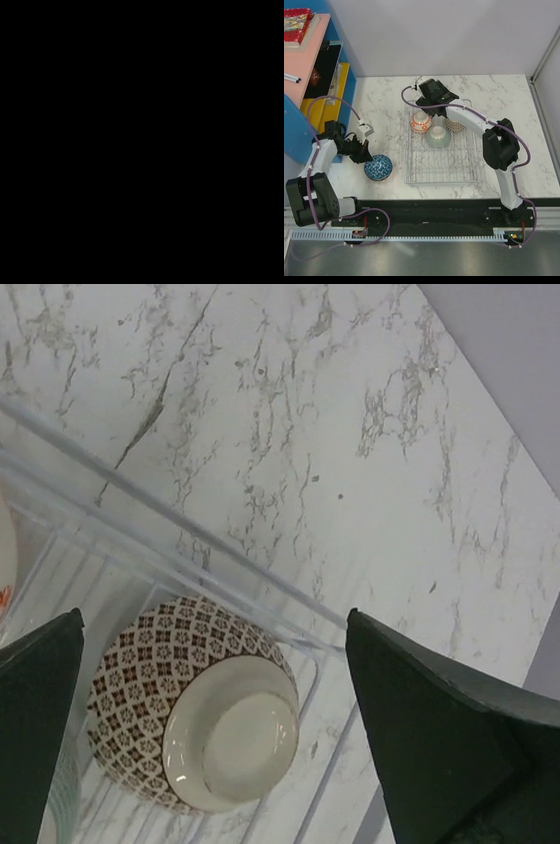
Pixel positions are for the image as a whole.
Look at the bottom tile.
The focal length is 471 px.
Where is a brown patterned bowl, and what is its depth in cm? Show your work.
Location: (162, 665)
Opposite edges: (103, 657), (289, 764)
Span in the image = sqrt((289 - 103)**2 + (764 - 657)**2) = 215 px
Actual span ~ 10.3 cm
Depth = focal length * actual span / span in the image = 471 * 10.3 / 215 = 22.6 cm
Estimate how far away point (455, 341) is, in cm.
38.2
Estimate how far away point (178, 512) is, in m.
0.267
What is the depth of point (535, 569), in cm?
50.0
